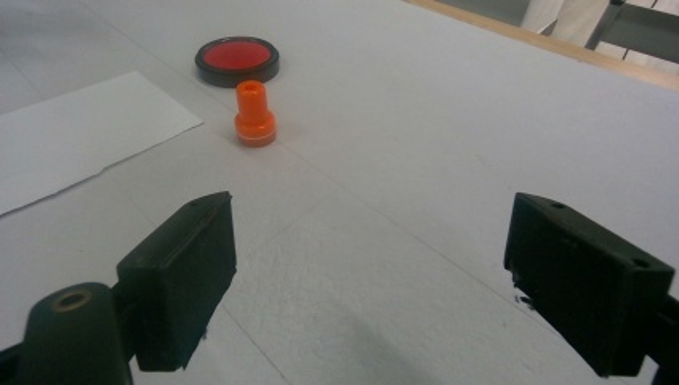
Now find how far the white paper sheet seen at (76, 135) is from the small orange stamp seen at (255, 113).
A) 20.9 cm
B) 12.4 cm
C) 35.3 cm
B

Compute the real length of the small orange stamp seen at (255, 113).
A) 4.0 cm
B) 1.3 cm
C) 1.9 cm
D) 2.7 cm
A

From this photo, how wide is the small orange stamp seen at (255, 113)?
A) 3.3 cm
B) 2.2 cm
B

